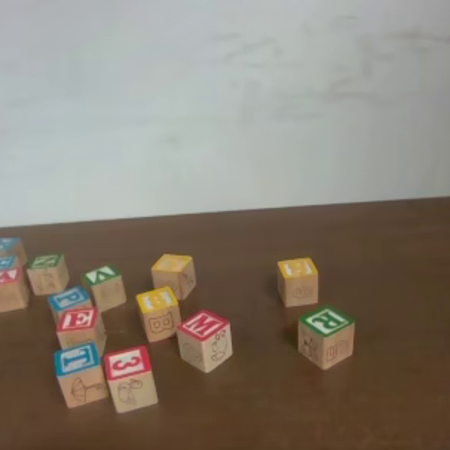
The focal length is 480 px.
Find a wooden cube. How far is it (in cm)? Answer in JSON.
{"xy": [83, 385], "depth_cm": 33.8}
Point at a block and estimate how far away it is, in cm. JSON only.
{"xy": [327, 325], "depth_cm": 34.8}
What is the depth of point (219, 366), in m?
0.37
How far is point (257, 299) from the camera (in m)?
0.44
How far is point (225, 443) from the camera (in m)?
0.30
